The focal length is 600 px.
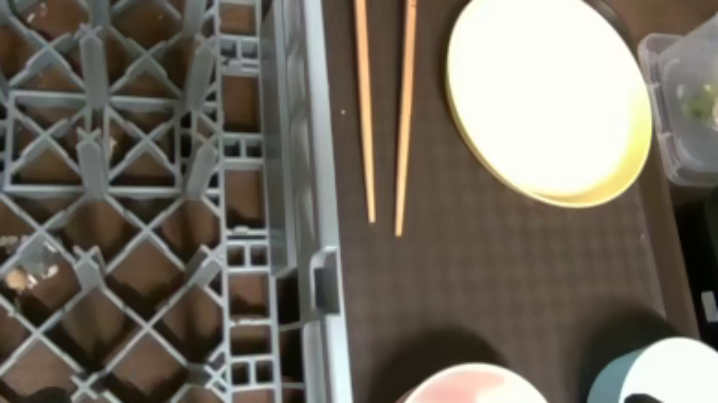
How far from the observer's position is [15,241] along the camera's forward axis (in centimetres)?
31.6

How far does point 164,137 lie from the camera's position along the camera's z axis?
354mm

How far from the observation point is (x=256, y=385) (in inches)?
13.15

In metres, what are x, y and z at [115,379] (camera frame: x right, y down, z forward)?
(-0.131, 0.096, 0.317)

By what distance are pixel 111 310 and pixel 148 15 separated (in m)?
0.182

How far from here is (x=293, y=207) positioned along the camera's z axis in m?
0.321

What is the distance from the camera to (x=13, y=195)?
1.040 ft

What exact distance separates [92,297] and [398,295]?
184 millimetres

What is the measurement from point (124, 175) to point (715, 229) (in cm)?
46.6

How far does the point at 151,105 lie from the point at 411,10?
20.3 cm

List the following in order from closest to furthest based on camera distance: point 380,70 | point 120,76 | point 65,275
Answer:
point 65,275, point 120,76, point 380,70

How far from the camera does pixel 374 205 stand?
39.9cm

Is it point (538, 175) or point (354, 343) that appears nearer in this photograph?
point (354, 343)

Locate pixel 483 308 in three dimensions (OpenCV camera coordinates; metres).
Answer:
(0.085, 0.073, 0.410)

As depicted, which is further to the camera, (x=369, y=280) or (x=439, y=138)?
(x=439, y=138)

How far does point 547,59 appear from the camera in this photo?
1.600 feet

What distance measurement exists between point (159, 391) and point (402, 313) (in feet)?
0.508

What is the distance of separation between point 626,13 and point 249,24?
0.348 metres

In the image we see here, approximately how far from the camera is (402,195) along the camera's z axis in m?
0.406

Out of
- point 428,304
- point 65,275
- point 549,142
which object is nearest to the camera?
point 65,275

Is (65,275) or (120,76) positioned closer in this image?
(65,275)

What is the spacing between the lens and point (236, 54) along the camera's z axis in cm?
38.0

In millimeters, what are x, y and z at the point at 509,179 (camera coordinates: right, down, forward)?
(108, -16, 434)
